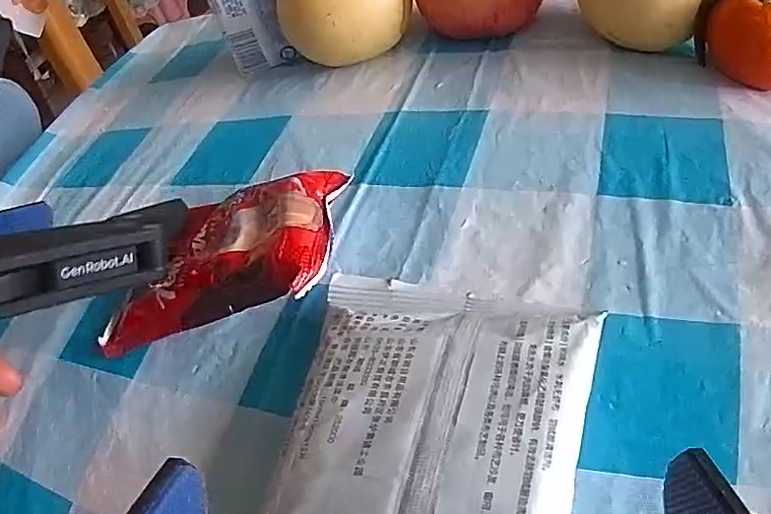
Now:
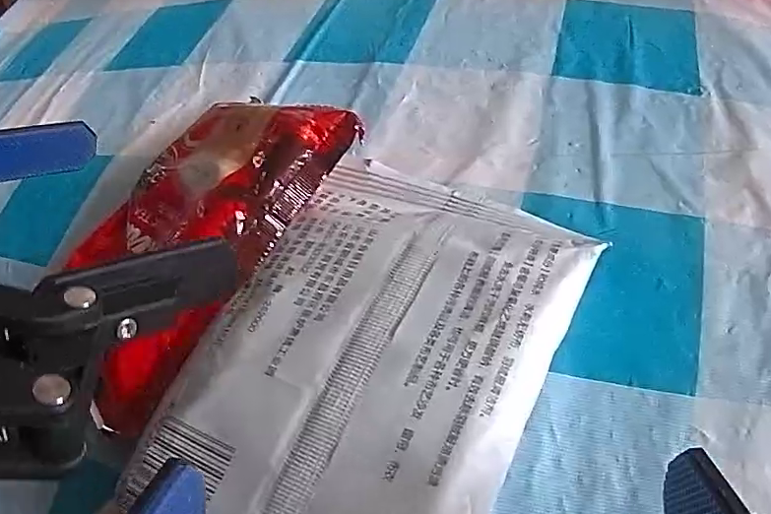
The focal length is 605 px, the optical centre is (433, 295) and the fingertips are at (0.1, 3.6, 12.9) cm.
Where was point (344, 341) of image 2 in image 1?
[416, 435]
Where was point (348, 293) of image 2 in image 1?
[407, 396]
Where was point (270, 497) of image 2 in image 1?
out of view
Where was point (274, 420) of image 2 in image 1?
[373, 510]
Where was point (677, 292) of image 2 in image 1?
[718, 394]
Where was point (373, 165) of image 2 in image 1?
[437, 287]
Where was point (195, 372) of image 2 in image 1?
[286, 484]
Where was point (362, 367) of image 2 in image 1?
[437, 453]
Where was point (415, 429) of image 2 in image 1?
[493, 491]
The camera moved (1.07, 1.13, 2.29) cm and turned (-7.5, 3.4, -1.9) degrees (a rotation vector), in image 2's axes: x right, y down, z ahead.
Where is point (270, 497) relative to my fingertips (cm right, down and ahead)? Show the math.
Match in image 1: out of view, so can't triangulate
Depth by eye ≈ 11.9 cm
Right of the camera ≈ -3.4 cm
Down from the camera ≈ 4.3 cm
Offset = (right, down, depth) - fingertips = (-3.4, 4.3, 11.9) - (0.1, 3.6, 12.9) = (-3.5, 0.7, -1.0) cm
Would the fingertips close on that exact spot? maybe
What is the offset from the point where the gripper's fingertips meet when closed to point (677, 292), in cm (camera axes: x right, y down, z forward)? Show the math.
Match in image 1: (718, 394)
Lens distortion: too large to triangulate
Depth by eye ≈ 15.5 cm
Right of the camera ≈ 6.7 cm
Down from the camera ≈ -0.1 cm
Offset = (right, down, depth) - fingertips = (6.7, -0.1, 15.5) - (0.1, 3.6, 12.9) = (6.6, -3.7, 2.6) cm
Would the fingertips close on that exact spot? no
